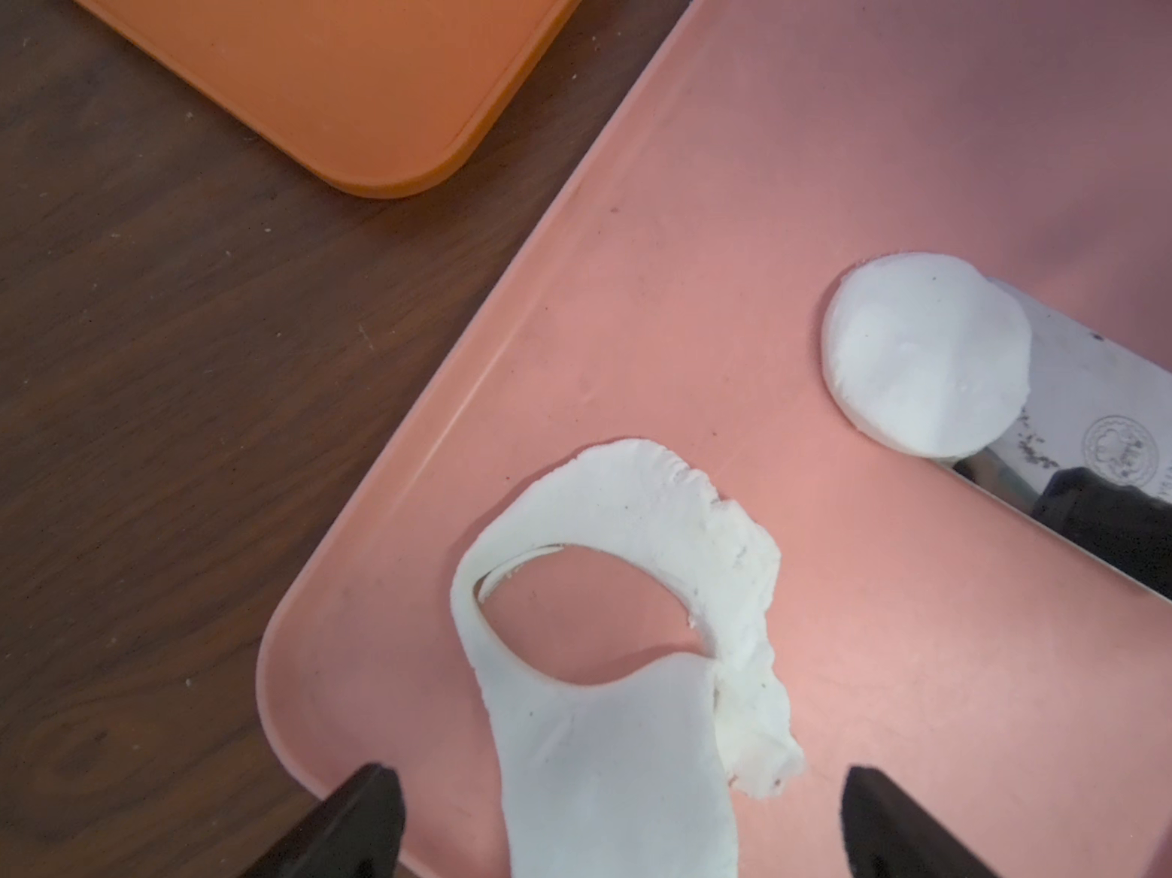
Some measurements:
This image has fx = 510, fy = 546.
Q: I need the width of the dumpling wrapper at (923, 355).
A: 2.5 in
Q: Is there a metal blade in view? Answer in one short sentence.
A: Yes, a metal blade is in view.
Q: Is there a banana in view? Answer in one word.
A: No
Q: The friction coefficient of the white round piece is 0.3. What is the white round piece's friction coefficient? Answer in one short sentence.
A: Its friction coefficient is 0.3.
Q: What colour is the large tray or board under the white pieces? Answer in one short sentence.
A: It is pink.
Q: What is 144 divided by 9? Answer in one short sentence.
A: 144 divided by 9 is 16.
